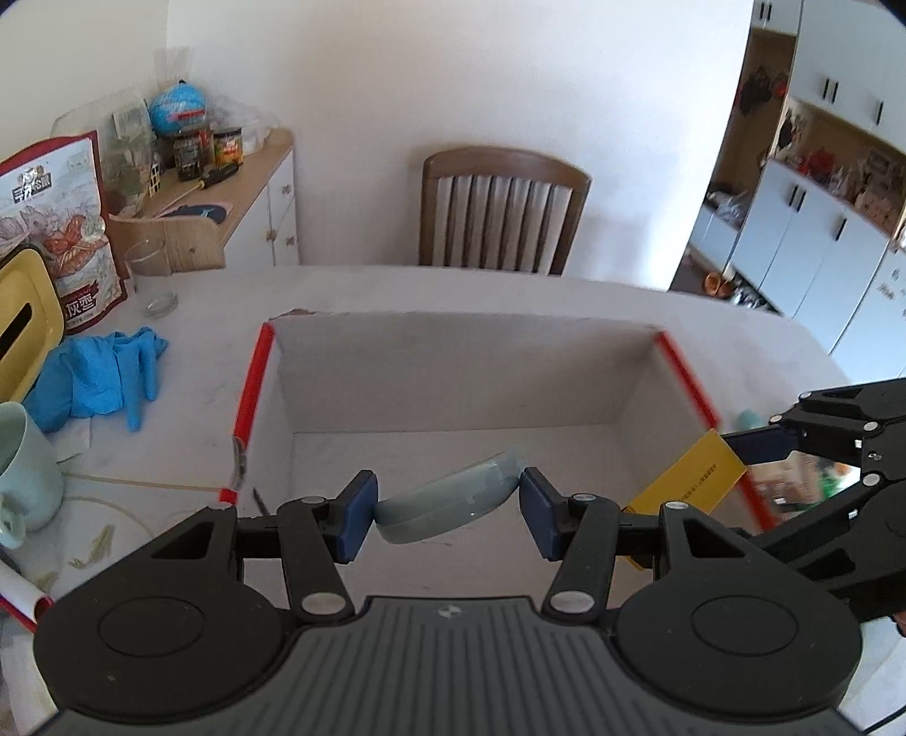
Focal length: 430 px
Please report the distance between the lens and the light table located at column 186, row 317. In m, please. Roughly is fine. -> 0.41 meters
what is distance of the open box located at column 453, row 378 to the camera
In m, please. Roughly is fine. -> 0.30 meters
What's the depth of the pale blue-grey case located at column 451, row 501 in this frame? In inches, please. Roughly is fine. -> 5 inches
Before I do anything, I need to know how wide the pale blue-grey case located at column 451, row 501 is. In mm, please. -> 16 millimeters
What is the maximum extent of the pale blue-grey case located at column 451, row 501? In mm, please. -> 49 millimeters
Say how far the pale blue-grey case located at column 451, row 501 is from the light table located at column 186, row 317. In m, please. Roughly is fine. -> 0.43 meters
